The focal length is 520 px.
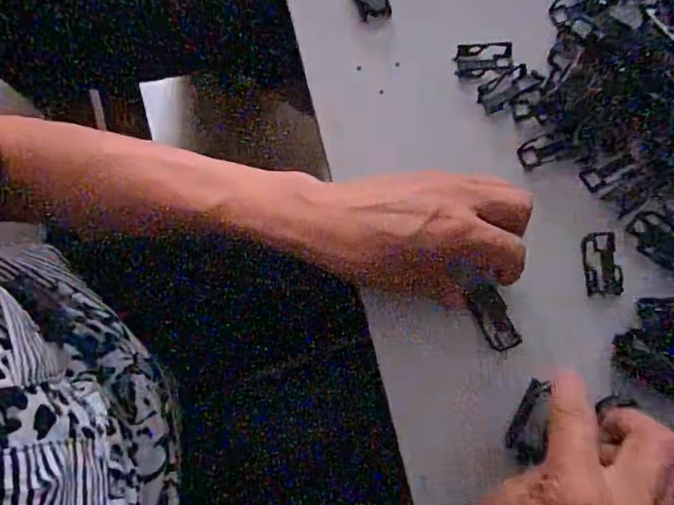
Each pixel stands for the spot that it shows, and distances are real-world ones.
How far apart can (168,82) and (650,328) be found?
556mm

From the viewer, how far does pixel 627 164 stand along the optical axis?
0.35 m

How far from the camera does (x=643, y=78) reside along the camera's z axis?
0.35m

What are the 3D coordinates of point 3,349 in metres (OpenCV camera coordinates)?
(-0.144, 0.042, 0.226)

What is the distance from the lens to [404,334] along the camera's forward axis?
339 millimetres

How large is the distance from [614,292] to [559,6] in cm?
20.2

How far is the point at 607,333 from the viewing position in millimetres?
328

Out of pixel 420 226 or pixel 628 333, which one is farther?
pixel 628 333

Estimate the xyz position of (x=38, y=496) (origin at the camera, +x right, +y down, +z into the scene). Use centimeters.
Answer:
(-12.4, 10.1, 21.7)

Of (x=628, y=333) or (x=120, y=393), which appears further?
(x=120, y=393)

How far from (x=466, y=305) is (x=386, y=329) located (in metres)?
0.05

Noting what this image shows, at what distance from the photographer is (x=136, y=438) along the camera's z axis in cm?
36.4

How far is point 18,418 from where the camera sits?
22.2cm

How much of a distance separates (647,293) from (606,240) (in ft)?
0.14

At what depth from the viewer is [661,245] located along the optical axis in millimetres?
334

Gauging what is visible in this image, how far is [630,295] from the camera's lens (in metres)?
0.33

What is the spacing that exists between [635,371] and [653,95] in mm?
181

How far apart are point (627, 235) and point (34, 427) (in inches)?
13.73

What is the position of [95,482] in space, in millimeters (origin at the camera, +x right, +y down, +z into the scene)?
(-118, 112, 256)

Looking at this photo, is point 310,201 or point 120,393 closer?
point 310,201

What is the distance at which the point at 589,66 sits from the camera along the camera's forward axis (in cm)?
35.6

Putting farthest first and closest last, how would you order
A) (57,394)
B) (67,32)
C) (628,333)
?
(67,32) > (628,333) > (57,394)

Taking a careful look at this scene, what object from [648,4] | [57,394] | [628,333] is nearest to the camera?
[57,394]
